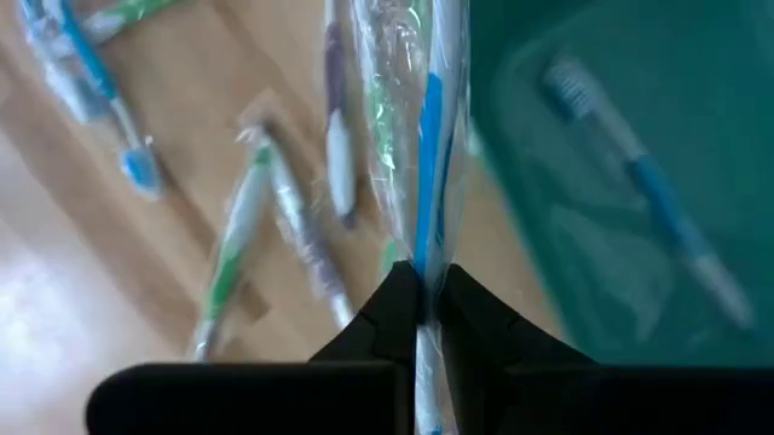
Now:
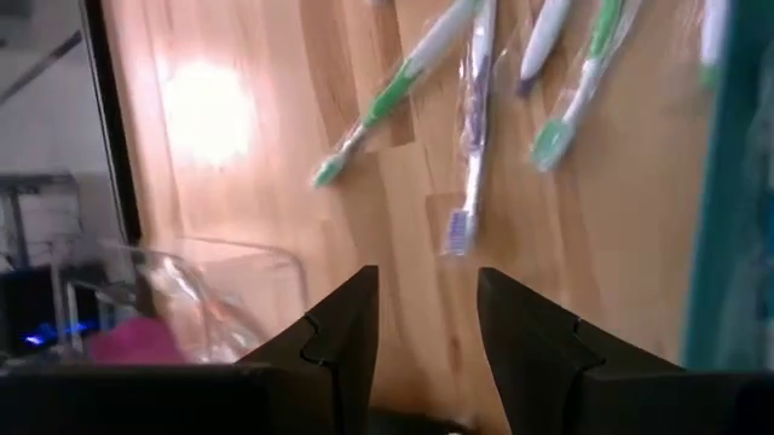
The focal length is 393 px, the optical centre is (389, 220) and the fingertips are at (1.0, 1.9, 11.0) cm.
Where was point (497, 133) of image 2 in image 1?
[345, 269]
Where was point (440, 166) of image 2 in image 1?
[308, 320]
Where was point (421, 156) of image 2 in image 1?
[284, 320]
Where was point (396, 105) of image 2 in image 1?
[234, 282]
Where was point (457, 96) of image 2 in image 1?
[290, 251]
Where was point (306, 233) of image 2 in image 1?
out of view
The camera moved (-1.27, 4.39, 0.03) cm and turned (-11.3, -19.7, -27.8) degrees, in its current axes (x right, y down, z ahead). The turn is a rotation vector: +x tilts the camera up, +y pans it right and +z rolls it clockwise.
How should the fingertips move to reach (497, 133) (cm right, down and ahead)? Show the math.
Same point in image 1: (345, 269)
Lens distortion: small
Without the rotation = (345, 269) rotated by (11.3, 19.7, 27.8) degrees = (478, 200)
Shift in y = 200 - 133 = 67 px
Pixels from centre = 200 - 220 = -20 px
Depth = (focal length * move down - pixels from centre * move ahead) / shift = (393 * 4.39 - (-20) * 0.03) / 67 = (1725.27 - (-0.6)) / 67 = 1725.87 / 67 = 25.8 cm
Right of the camera = (x - centre x) * depth / focal length = (497 - 389) * 25.8 / 393 = 7.1 cm
Down from the camera = (y - centre y) * depth / focal length = (133 - 220) * 25.8 / 393 = -5.7 cm
Offset = (right, down, depth) - fingertips = (7.1, -5.7, 25.8) - (1.0, 1.9, 11.0) = (6.1, -7.6, 14.8) cm
Is that point where the fingertips would close? no
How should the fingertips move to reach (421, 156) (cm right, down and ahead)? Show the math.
Same point in image 1: (284, 320)
Lens distortion: small
Without the rotation = (284, 320) rotated by (11.3, 19.7, 27.8) degrees = (404, 215)
Shift in y = 215 - 156 = 59 px
Pixels from centre = 215 - 220 = -5 px
Depth = (focal length * move down - pixels from centre * move ahead) / shift = (393 * 4.39 - (-5) * 0.03) / 59 = (1725.27 - (-0.15)) / 59 = 1725.42 / 59 = 29.2 cm
Right of the camera = (x - centre x) * depth / focal length = (421 - 389) * 29.2 / 393 = 2.4 cm
Down from the camera = (y - centre y) * depth / focal length = (156 - 220) * 29.2 / 393 = -4.8 cm
Offset = (right, down, depth) - fingertips = (2.4, -4.8, 29.2) - (1.0, 1.9, 11.0) = (1.4, -6.7, 18.2) cm
Is that point where the fingertips would close? no
